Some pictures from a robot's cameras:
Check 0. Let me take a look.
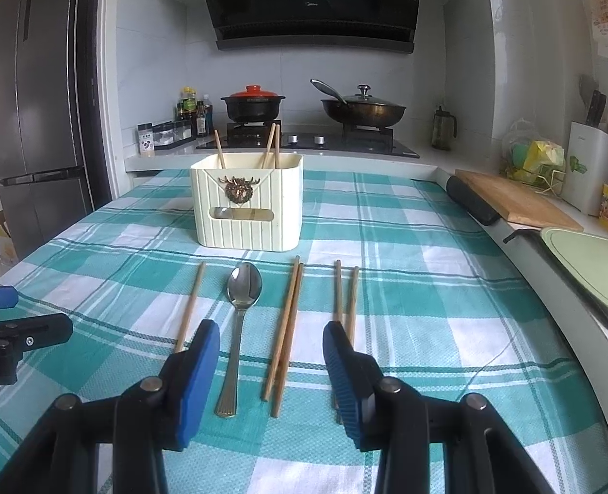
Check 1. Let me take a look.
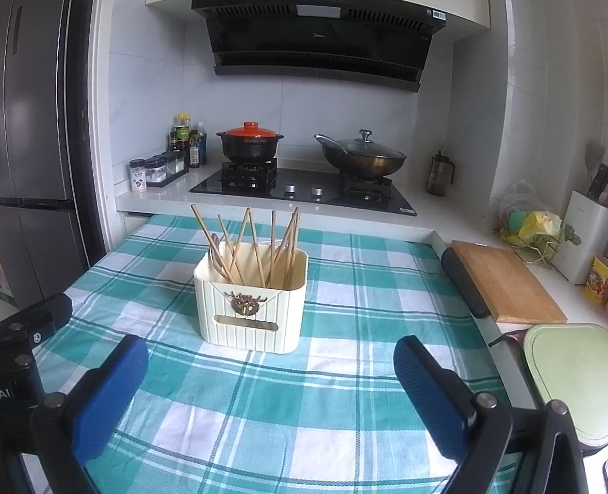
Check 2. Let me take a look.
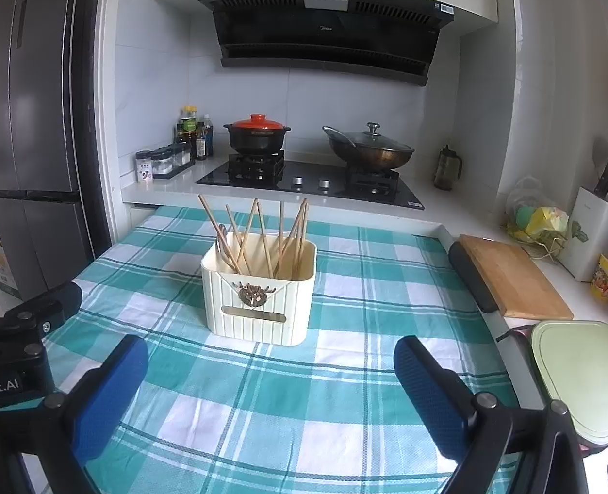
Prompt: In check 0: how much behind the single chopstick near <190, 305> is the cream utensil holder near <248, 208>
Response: 9.9cm

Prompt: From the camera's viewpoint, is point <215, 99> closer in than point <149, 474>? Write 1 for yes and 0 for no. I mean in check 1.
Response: 0

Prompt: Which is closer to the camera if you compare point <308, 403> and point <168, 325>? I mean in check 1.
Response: point <308, 403>

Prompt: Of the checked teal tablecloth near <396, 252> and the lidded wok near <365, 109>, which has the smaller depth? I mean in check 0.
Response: the checked teal tablecloth

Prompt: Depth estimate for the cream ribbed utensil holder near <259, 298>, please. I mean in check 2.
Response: 40.4cm

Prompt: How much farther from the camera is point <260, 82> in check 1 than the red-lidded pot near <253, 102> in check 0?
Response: 21.0cm

